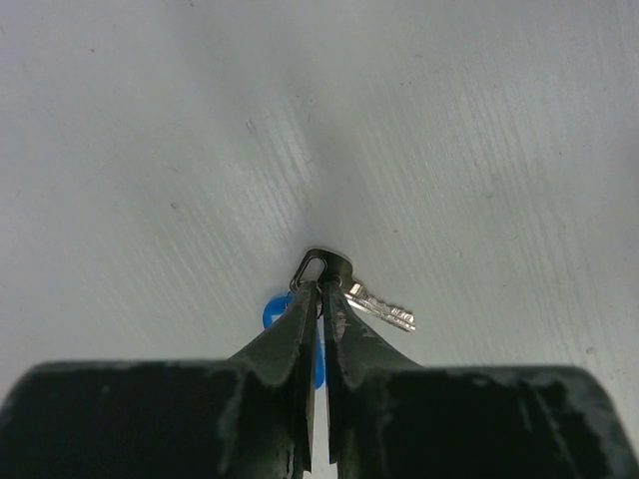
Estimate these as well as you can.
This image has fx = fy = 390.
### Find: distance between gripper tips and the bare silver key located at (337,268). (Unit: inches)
About 0.4 inches

